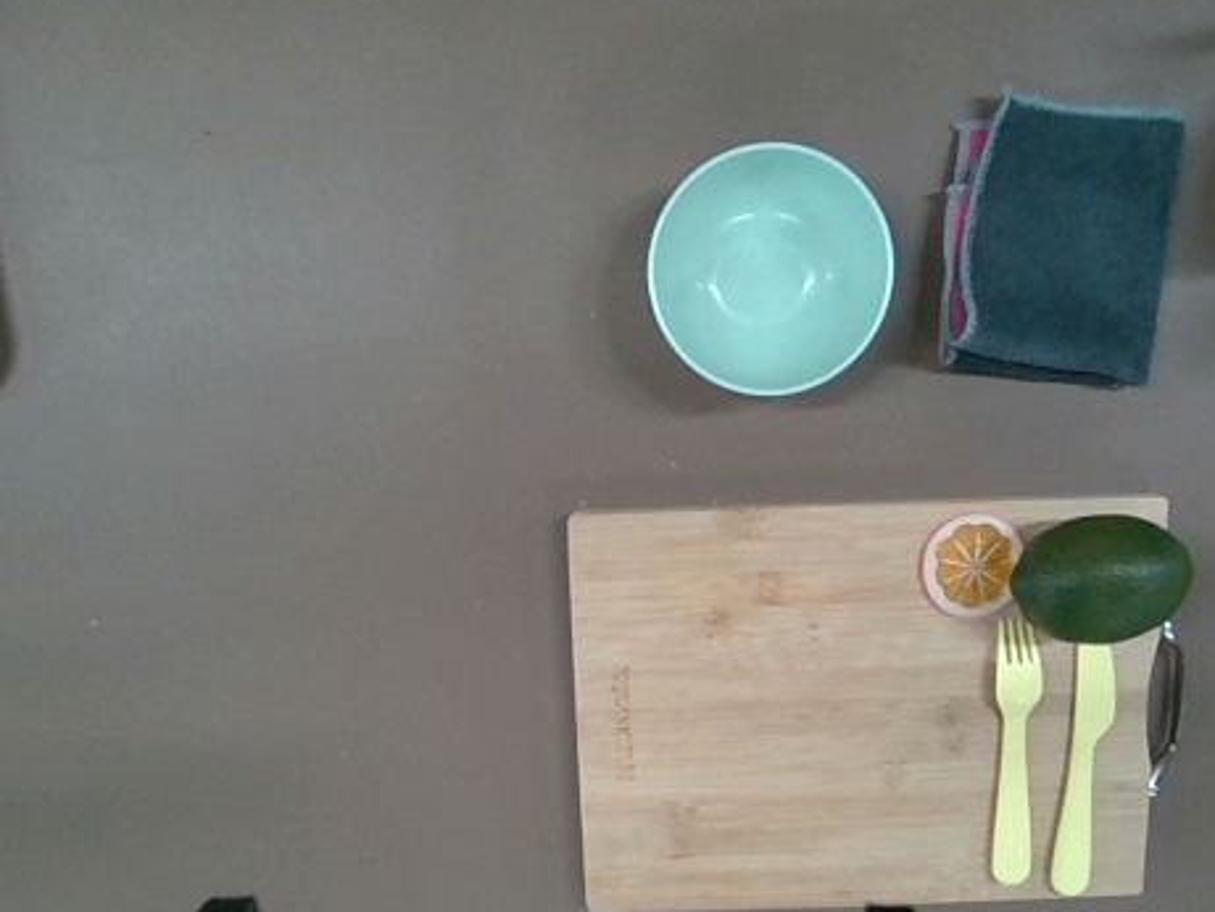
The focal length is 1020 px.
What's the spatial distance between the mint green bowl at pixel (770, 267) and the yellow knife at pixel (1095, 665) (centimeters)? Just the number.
28.4
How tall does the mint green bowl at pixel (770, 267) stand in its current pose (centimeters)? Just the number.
4.4
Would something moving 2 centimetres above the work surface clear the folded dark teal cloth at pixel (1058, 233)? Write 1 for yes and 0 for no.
0
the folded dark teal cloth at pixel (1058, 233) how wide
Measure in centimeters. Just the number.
11.7
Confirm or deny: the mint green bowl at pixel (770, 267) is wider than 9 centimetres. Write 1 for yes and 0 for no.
1
